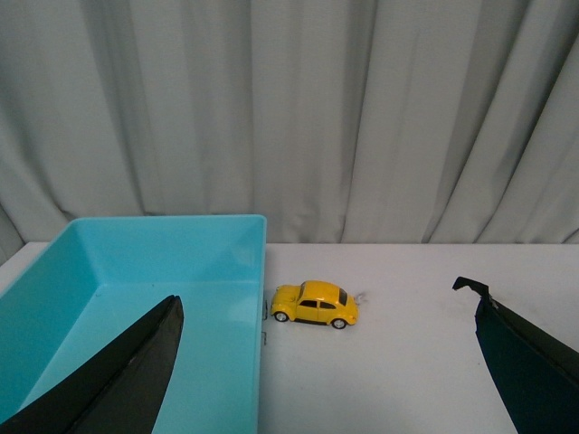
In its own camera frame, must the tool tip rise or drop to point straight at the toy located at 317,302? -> down
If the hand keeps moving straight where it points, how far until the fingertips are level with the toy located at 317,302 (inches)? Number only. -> 9.5
